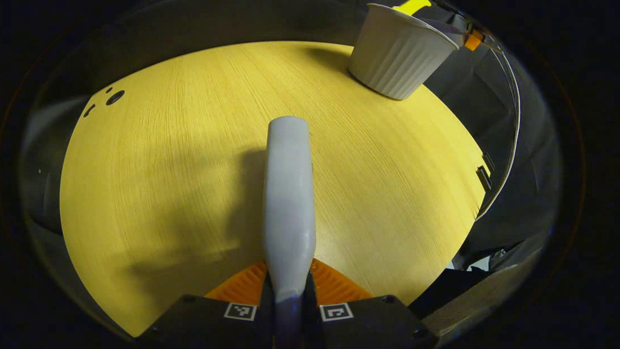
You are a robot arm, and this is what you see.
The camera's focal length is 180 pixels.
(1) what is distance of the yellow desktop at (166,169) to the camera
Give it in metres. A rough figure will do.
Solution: 0.15
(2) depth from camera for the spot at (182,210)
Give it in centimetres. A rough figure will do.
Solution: 14
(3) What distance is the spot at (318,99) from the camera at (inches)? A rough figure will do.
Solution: 10
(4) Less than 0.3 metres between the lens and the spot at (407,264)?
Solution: Yes
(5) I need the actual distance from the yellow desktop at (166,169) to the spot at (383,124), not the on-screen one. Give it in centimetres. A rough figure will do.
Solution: 32
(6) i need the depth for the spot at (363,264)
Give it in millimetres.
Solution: 172
